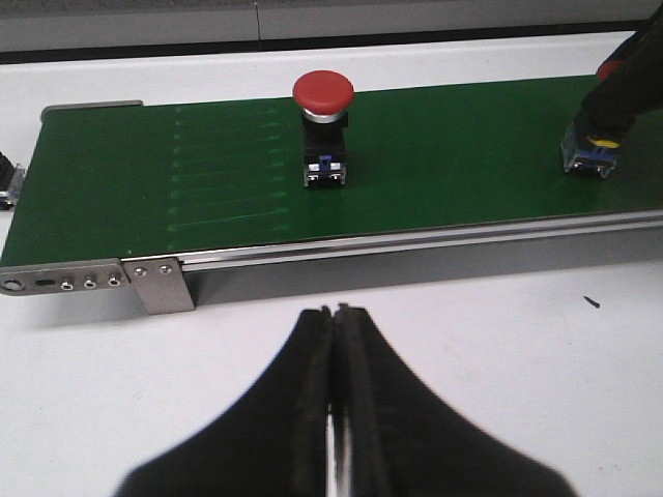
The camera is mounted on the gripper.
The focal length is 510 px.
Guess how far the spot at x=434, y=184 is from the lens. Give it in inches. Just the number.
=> 14.3
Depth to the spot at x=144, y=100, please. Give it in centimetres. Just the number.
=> 51.8
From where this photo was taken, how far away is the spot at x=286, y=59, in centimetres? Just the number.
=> 56.5
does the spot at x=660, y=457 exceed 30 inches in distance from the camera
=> No
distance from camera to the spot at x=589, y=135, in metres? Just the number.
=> 0.344
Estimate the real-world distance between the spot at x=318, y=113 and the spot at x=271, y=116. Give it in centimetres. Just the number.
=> 10.6
